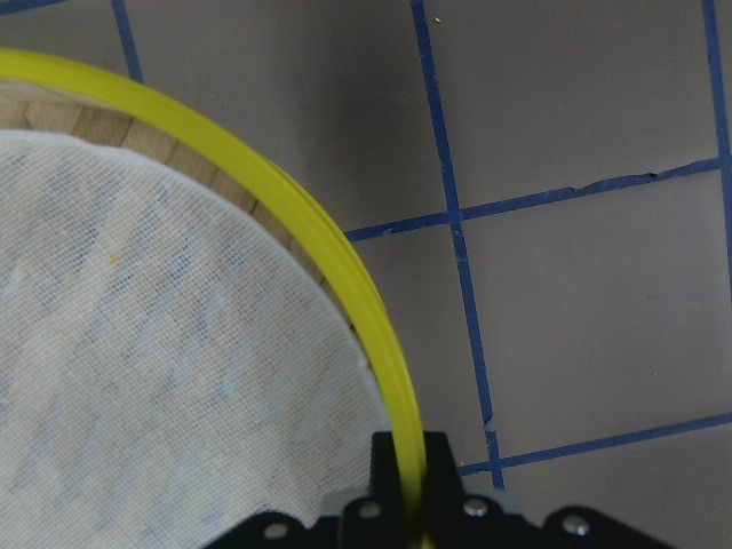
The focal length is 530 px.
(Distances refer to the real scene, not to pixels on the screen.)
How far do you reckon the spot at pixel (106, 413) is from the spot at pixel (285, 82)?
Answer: Approximately 337 millimeters.
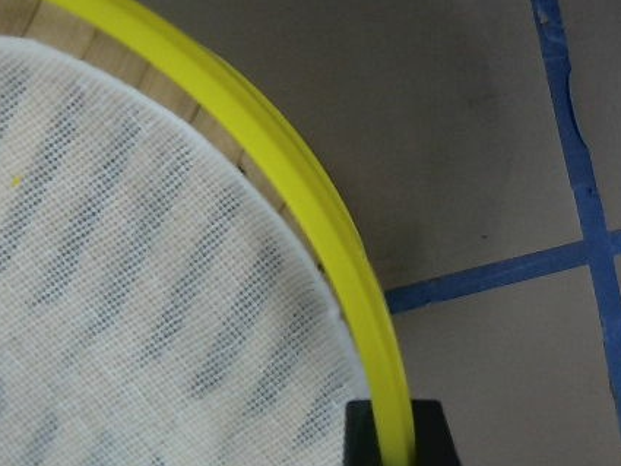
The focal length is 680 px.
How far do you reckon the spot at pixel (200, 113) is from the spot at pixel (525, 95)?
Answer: Approximately 152 millimeters.
